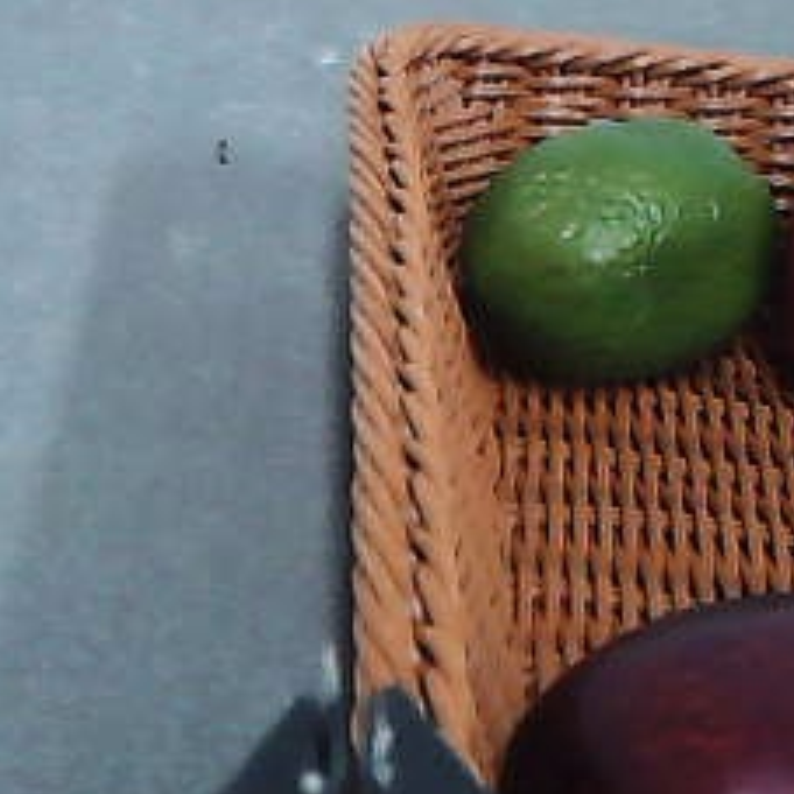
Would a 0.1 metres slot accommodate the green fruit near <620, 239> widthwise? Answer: yes
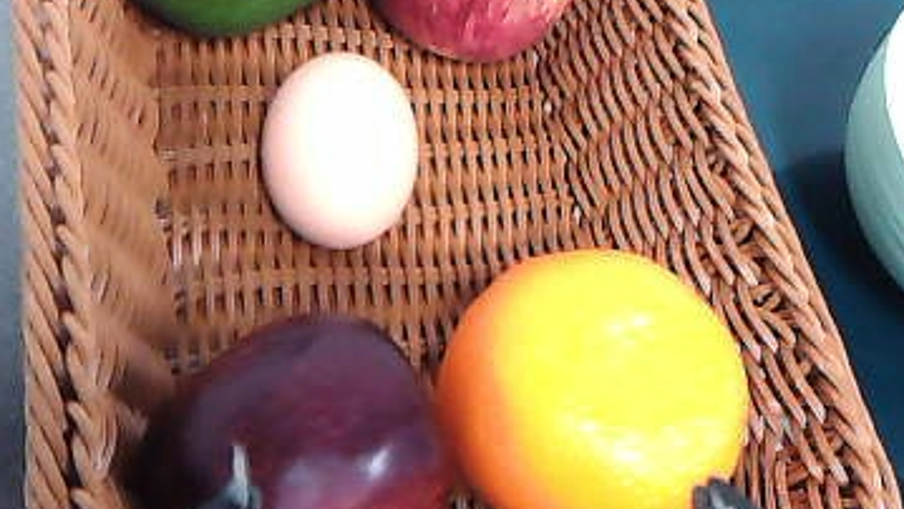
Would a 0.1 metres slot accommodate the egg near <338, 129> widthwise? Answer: yes
